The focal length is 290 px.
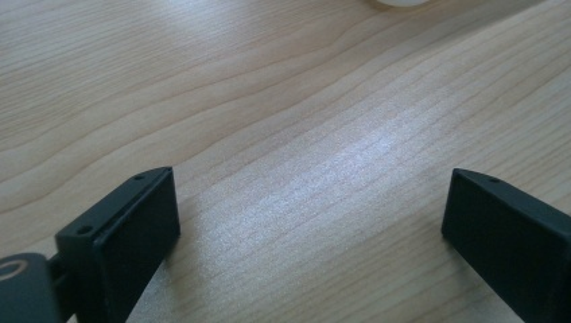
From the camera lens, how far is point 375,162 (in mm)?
114

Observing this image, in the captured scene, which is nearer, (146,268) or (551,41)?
(146,268)

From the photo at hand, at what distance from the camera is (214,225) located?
10.3 cm

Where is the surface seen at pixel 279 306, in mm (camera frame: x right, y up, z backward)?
(-2, -45, -91)

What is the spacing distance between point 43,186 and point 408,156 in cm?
14.2

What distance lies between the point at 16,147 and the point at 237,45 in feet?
0.341

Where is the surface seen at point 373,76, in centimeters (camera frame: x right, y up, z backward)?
(4.0, 3.9, -13.3)

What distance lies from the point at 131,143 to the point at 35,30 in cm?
9.4

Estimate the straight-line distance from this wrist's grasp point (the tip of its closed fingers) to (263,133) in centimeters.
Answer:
2.8

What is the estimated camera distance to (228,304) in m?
0.092

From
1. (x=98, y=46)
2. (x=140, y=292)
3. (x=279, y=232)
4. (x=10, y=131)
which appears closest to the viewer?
(x=140, y=292)

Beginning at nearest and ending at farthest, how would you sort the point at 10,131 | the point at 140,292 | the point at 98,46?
1. the point at 140,292
2. the point at 10,131
3. the point at 98,46

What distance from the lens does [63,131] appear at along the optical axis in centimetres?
12.2

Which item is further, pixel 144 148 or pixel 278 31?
pixel 278 31

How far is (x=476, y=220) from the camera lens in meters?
0.076

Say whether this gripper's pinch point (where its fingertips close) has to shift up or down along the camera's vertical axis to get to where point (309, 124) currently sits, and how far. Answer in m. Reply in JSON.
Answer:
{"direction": "up", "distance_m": 0.023}

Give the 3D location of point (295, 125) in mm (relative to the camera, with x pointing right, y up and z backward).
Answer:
(4, 15, -122)

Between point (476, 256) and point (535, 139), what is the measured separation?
7.4 cm

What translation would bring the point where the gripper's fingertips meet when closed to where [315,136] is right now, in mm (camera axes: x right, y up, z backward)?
(3, 18, -6)

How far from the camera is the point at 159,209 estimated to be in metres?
0.077

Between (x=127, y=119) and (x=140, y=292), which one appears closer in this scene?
(x=140, y=292)

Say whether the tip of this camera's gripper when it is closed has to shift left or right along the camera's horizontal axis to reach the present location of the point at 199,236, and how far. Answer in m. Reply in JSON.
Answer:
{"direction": "left", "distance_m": 0.039}

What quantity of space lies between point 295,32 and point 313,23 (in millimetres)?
11

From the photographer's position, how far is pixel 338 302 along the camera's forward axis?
0.091 m

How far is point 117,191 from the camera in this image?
0.238 ft

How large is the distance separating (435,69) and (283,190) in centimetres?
9.2

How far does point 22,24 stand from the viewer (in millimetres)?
151
